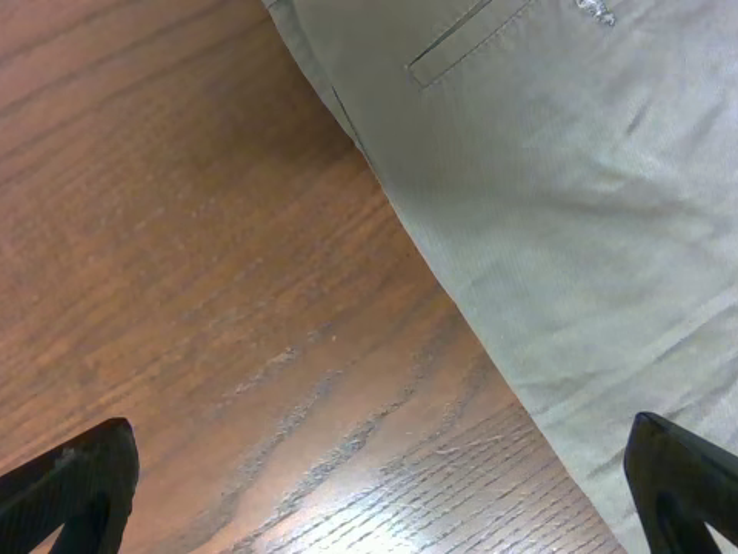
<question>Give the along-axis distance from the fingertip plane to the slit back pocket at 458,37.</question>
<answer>13.8 centimeters</answer>
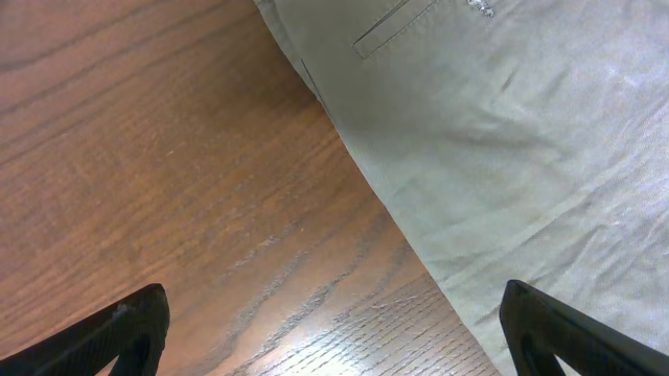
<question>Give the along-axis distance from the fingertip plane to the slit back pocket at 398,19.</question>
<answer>13.8 centimeters</answer>
